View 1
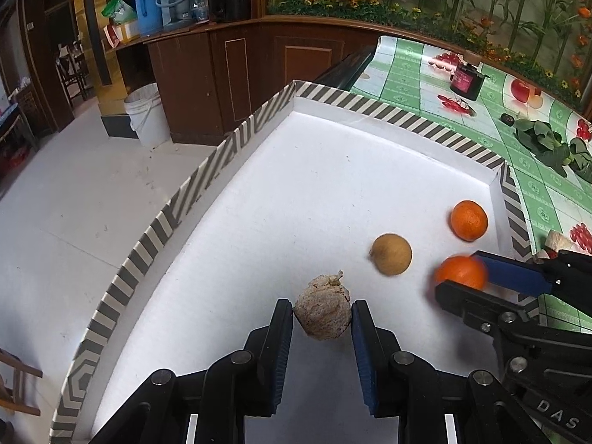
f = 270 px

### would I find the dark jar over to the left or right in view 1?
Right.

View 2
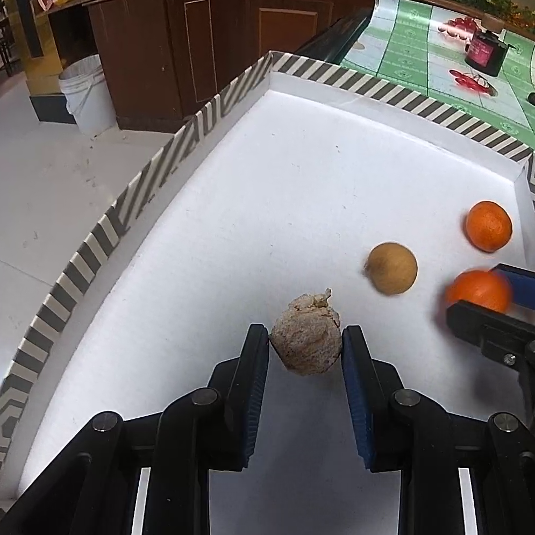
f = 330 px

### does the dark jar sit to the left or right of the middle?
Right.

